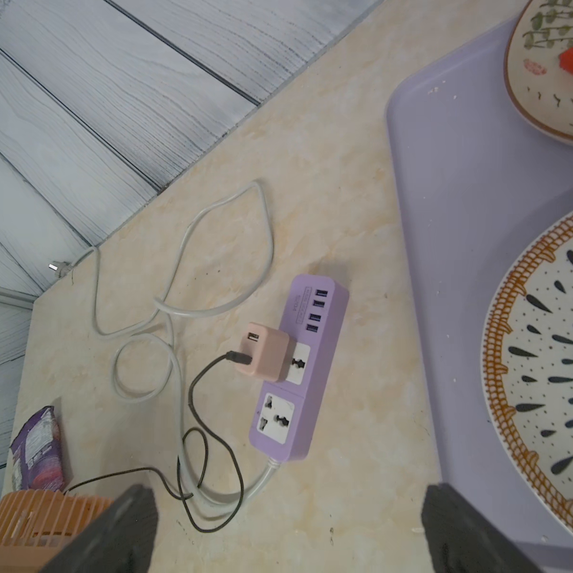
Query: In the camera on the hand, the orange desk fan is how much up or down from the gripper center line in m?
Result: 0.230 down
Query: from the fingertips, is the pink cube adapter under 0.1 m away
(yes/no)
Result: no
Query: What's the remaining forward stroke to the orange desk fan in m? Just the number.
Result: 0.120
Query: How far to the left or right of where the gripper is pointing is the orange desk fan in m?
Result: 0.246 to the left
